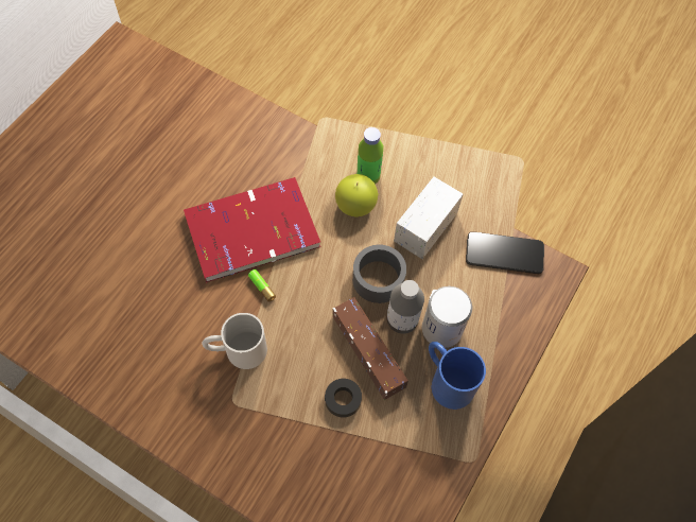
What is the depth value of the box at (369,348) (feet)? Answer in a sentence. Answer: The distance from the camera to the box at (369,348) is 4.3 ft.
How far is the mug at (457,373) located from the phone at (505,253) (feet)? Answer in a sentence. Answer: Measured point to point, the mug at (457,373) and the phone at (505,253) are 0.9 ft apart.
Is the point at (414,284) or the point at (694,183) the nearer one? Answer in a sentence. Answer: Between the point at (414,284) and the point at (694,183), the one that comes first in depth is the point at (414,284).
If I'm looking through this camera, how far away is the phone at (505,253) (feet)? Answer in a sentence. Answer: The phone at (505,253) appears at a camera distance of 4.8 ft.
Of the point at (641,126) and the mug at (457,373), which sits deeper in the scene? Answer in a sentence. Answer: Measured from the camera, the farther of the point at (641,126) and the mug at (457,373) is the point at (641,126).
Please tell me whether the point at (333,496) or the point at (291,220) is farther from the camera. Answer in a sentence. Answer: Of the point at (333,496) and the point at (291,220), the more remote from the camera is the point at (291,220).
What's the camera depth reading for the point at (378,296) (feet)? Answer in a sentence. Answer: The point at (378,296) has a depth from the camera of 4.5 ft.
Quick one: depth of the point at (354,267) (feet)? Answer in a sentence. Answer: In camera coordinates, the point at (354,267) has a depth of 4.5 ft.
